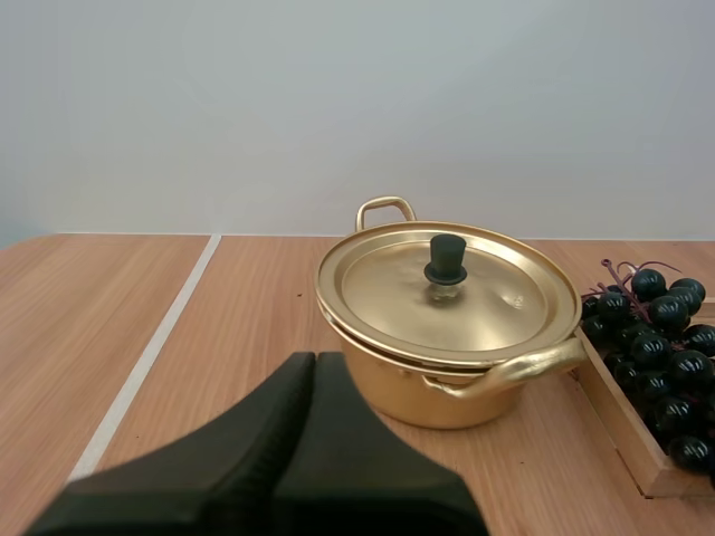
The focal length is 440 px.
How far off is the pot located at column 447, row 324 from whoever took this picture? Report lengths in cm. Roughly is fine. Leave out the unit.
25
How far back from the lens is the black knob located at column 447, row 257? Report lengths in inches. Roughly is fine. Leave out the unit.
11
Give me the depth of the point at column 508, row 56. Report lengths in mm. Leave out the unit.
401
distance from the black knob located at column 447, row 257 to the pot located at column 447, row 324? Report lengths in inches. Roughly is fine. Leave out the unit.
2
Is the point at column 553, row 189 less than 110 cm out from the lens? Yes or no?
yes
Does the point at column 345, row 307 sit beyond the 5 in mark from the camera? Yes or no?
yes
